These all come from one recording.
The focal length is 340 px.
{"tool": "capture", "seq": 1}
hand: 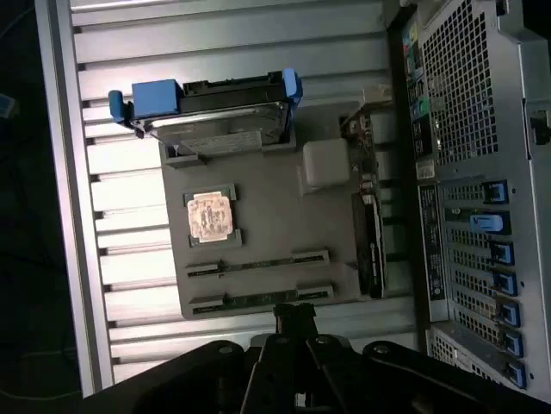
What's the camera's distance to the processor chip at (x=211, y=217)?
34.1 centimeters

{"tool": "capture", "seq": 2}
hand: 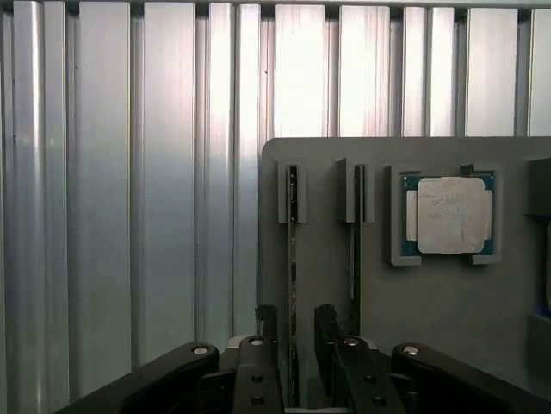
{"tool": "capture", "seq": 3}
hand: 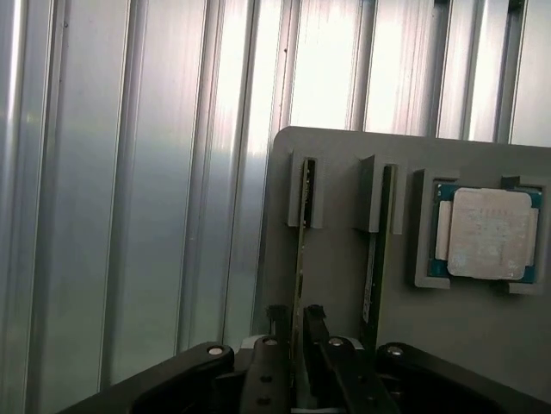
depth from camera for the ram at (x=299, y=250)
15.0 centimeters

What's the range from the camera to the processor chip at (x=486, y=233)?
16.0 centimeters

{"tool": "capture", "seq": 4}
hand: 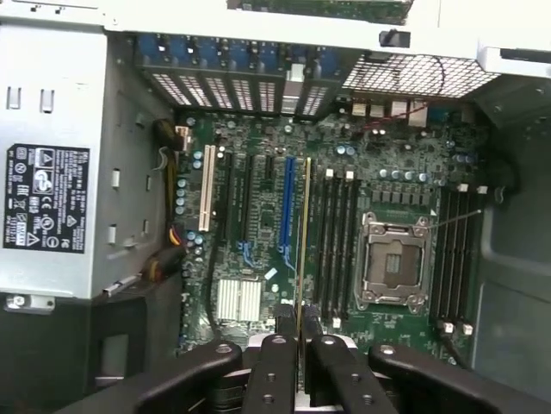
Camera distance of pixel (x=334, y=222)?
35.4 centimeters

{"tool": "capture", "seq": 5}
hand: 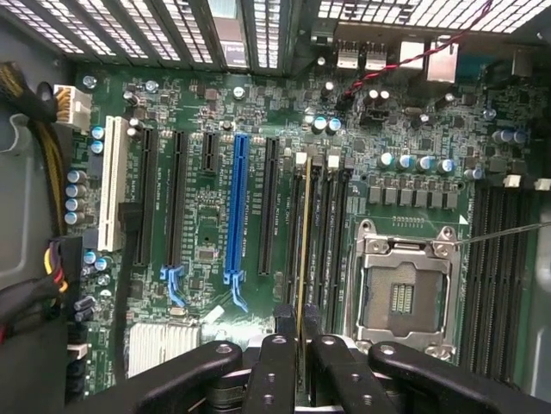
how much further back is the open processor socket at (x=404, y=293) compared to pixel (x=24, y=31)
4.4 centimeters

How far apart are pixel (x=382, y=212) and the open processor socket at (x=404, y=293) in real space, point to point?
5.9 centimeters

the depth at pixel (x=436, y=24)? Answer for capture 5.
18.7 centimeters

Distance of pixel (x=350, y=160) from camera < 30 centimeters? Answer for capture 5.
Yep

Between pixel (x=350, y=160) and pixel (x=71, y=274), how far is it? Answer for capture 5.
19.1 centimeters

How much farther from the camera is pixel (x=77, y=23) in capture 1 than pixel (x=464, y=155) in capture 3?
18.6 centimeters

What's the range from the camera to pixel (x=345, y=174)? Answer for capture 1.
21.9 centimeters

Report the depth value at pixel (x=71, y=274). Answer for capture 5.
21.4 centimeters

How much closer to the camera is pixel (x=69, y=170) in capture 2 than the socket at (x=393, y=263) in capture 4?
14.9 centimeters

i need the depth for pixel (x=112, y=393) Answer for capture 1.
7.9 centimeters

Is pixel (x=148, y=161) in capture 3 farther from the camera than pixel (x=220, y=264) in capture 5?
Nope

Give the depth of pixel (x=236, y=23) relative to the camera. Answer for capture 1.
35.9 centimeters

